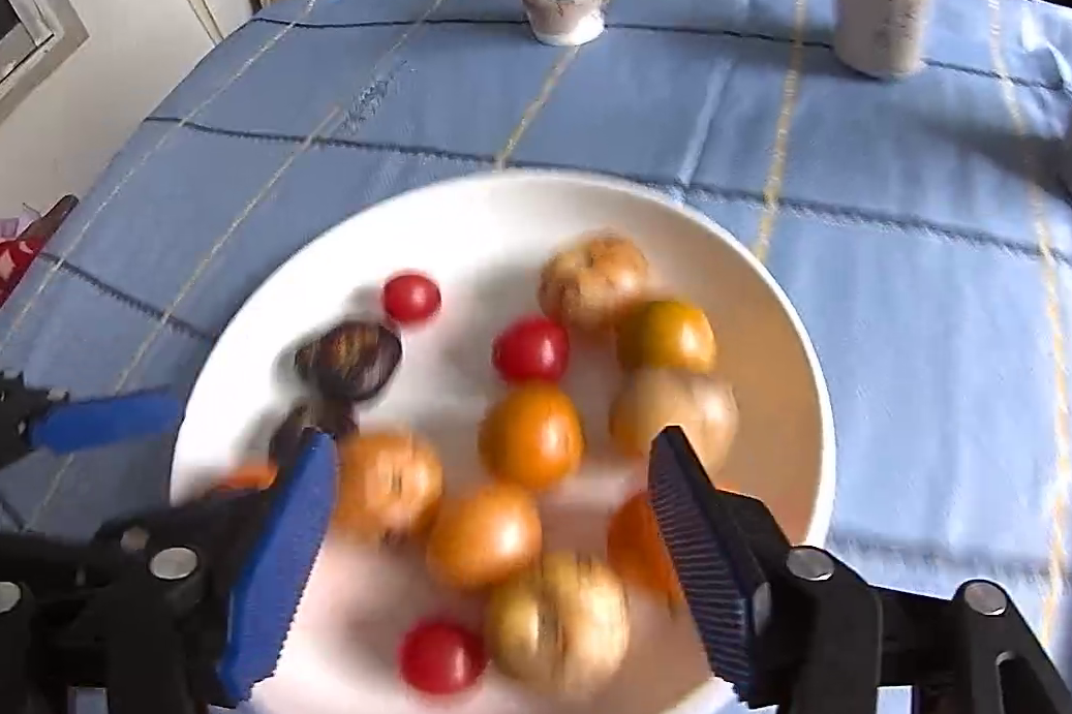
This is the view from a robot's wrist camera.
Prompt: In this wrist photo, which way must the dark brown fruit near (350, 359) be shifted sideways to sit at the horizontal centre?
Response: right

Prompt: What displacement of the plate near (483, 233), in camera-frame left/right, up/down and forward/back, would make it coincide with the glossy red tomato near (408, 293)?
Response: 3.2 cm left, 2.8 cm down, 2.7 cm back

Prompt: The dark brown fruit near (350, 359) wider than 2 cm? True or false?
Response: true

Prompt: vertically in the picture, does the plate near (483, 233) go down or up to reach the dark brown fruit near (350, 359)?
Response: down

